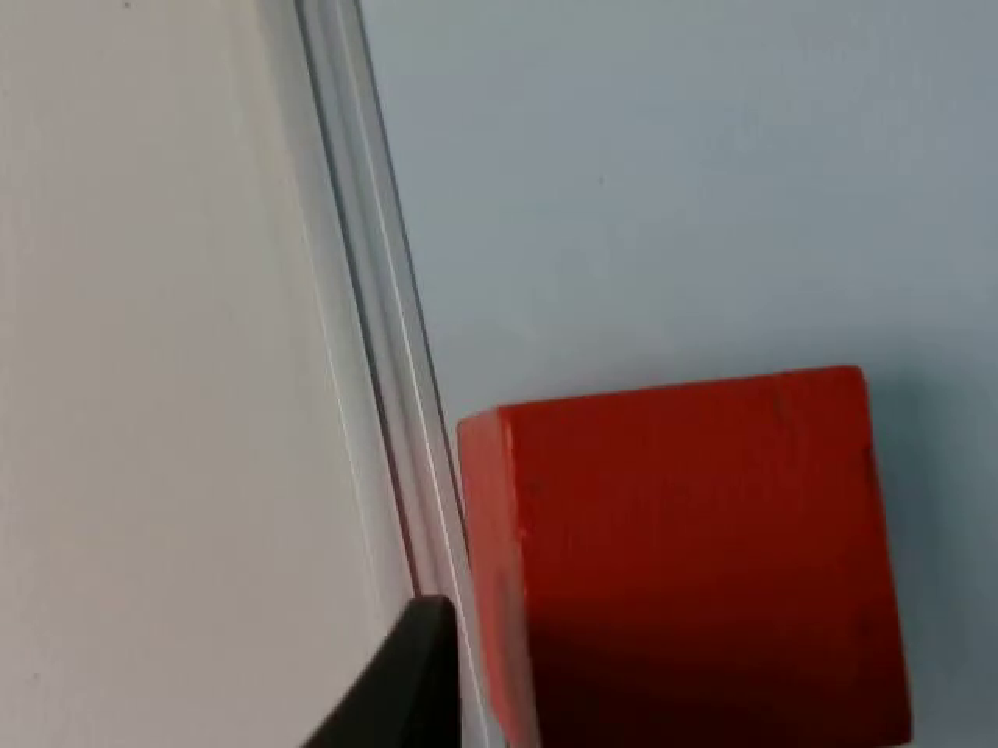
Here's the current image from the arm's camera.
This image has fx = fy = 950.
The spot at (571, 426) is 0.063 m above the table.
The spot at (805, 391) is 0.064 m above the table.
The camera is 0.179 m above the table.
